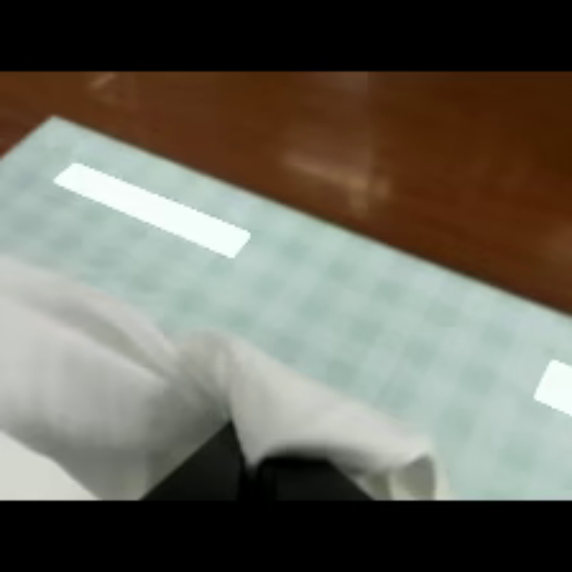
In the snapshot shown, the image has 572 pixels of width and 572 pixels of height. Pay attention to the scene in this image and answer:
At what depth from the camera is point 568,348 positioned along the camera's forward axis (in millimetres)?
489

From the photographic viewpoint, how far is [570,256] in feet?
1.869

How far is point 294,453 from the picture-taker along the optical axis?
16.2 cm
